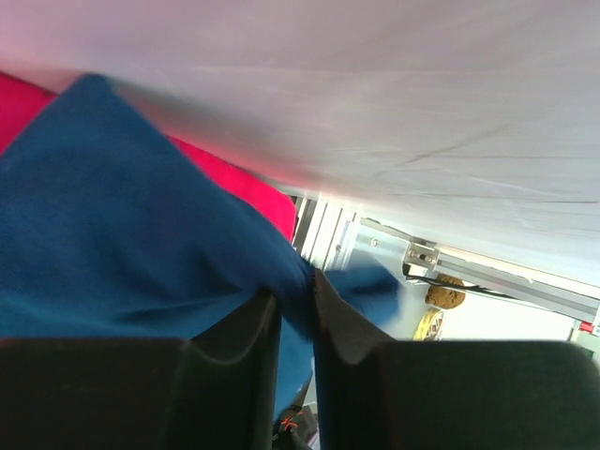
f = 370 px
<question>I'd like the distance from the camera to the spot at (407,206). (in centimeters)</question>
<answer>about 23.7 centimetres</answer>
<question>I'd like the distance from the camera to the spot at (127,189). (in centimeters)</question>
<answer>about 14.2 centimetres</answer>
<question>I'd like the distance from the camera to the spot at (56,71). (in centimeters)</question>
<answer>about 12.6 centimetres</answer>
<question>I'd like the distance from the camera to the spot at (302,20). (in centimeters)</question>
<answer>about 6.1 centimetres</answer>
